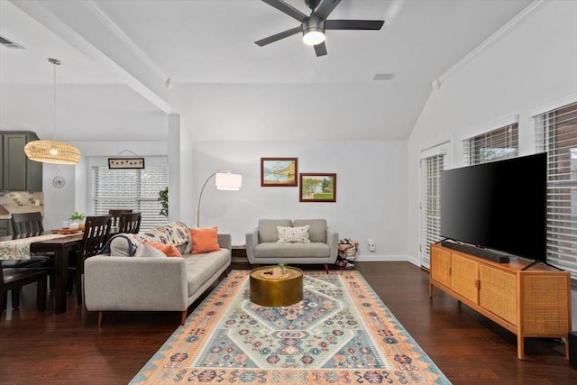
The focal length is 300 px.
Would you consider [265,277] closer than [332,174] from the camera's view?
Yes

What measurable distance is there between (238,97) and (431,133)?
3.22 m

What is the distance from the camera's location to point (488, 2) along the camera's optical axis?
2627 mm

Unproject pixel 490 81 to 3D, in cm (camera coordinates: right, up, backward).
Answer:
(230, 126, -336)

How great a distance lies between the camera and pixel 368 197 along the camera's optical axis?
5812 mm

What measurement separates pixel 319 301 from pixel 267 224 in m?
2.31

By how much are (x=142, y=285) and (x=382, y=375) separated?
2.21 metres

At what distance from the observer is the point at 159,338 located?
2623 millimetres

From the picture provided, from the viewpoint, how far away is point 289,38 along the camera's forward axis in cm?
322

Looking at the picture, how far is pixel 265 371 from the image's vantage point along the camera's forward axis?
212 centimetres

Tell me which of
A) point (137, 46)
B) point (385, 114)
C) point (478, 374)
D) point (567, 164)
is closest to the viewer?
point (478, 374)

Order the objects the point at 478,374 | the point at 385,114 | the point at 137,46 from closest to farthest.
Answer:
1. the point at 478,374
2. the point at 137,46
3. the point at 385,114

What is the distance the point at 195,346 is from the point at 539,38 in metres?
4.06

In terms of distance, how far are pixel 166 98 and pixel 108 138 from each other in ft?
8.71

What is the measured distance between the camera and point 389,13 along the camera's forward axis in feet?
9.07

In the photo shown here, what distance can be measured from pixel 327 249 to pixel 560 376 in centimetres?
306

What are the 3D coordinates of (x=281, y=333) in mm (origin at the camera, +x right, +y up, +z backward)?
(-61, -1272, -2676)

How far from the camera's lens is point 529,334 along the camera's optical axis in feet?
7.48

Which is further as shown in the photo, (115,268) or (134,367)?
(115,268)

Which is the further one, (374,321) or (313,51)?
(313,51)

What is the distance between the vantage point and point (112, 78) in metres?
4.36

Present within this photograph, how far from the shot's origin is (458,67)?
12.8ft

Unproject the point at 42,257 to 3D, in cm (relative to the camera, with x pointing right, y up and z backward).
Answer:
(-295, -78, -355)
